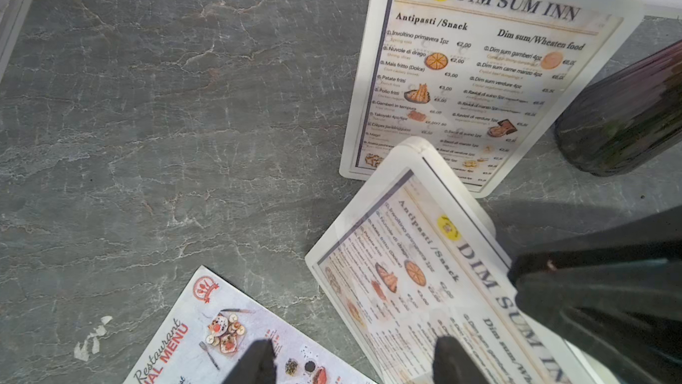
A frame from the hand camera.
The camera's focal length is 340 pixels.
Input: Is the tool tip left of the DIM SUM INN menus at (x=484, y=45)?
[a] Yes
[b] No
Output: [a]
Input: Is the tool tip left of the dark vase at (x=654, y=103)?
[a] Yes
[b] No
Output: [a]
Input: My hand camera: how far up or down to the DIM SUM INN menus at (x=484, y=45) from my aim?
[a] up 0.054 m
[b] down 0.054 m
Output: [a]
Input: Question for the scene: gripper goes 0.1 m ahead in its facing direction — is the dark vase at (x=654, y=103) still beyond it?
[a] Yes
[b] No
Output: [a]
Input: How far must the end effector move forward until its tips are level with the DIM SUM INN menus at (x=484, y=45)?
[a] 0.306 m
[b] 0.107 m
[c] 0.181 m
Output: [c]
